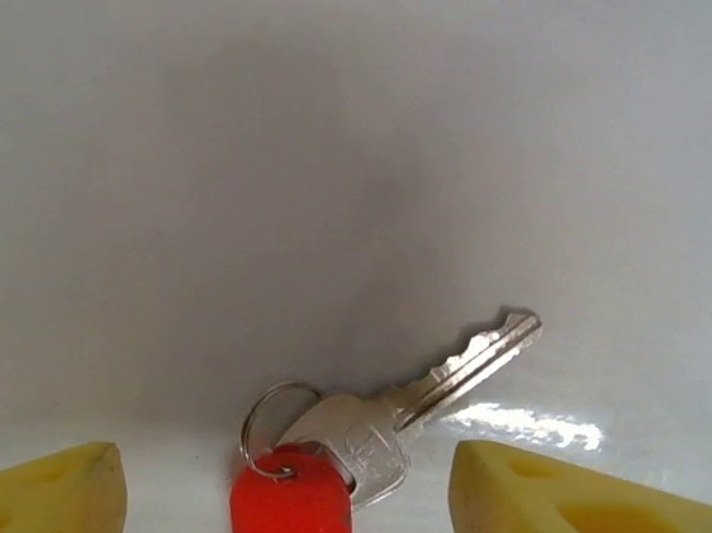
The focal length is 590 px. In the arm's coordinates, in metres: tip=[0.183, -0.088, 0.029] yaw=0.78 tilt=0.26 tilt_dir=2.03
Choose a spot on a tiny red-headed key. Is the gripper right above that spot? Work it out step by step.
Tiny red-headed key: at (292, 523)
Where the gripper would land: (281, 429)
Error right in the image ≈ 0.001 m
Error up in the image ≈ -0.015 m
Image right, in the arm's axes = (cos(yaw), sin(yaw)) = (cos(0.78), sin(0.78)) = (0.711, 0.703)
Image up, in the arm's axes = (-sin(yaw), cos(yaw)) = (-0.703, 0.711)
Move = error right * image right + error up * image up = 0.001 * (0.711, 0.703) + (-0.015) * (-0.703, 0.711) = (0.011, -0.010) m
Goal = tip + move = (0.183, -0.088) + (0.011, -0.010) = (0.194, -0.098) m
Length of the move = sqrt(0.011^2 + (-0.010)^2) = 0.015 m
Lined up (within 0.02 m)? 0.015 < 0.02, so yes
